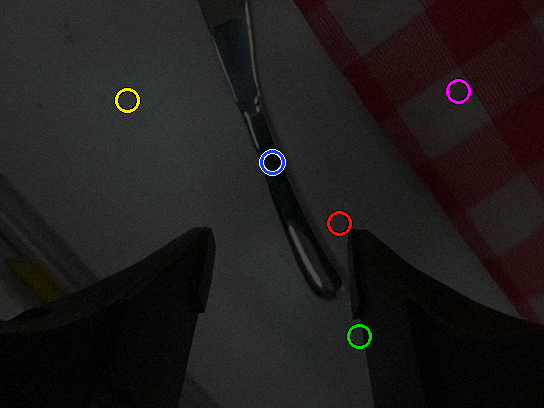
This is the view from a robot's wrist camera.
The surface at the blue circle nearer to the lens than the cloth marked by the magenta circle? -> No.
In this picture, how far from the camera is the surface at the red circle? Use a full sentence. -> By my estimate, the surface at the red circle is 21 cm from the camera.
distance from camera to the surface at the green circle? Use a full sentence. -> The depth of the surface at the green circle is 24 cm.
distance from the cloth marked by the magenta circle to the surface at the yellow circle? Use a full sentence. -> The segment joining the cloth marked by the magenta circle and the surface at the yellow circle has a length of 15 cm.
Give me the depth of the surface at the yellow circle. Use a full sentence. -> The surface at the yellow circle has a depth from the camera of 21 cm.
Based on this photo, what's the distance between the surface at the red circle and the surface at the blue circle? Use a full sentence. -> Measured in 3D, the distance from the surface at the red circle to the surface at the blue circle is 5 cm.
